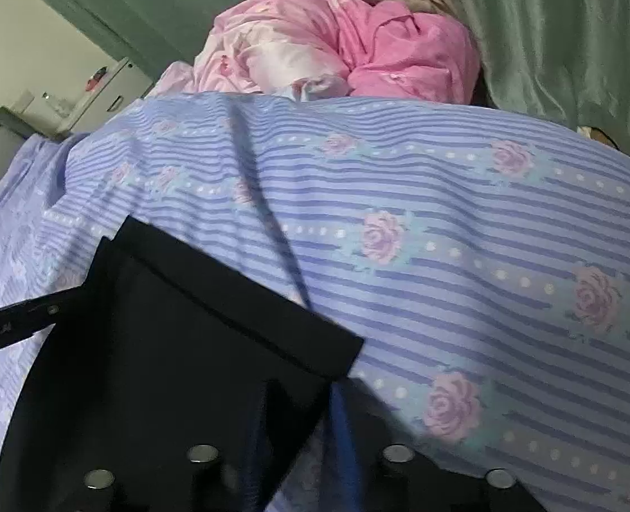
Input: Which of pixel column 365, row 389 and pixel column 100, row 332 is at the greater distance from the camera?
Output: pixel column 100, row 332
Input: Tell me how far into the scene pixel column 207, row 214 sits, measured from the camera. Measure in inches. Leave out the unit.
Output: 7.3
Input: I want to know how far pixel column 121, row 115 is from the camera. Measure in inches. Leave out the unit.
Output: 13.0
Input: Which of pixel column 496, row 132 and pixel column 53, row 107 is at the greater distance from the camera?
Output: pixel column 53, row 107
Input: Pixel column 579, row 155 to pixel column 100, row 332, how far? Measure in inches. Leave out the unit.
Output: 10.1
